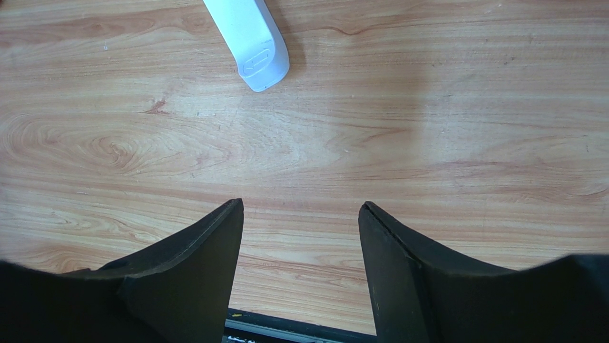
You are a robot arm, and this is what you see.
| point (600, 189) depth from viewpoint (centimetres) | 18 |
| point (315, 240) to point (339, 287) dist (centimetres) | 5 |
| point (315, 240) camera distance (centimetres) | 25 |
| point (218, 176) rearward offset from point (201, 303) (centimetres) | 16 |
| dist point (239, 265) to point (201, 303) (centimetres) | 20 |
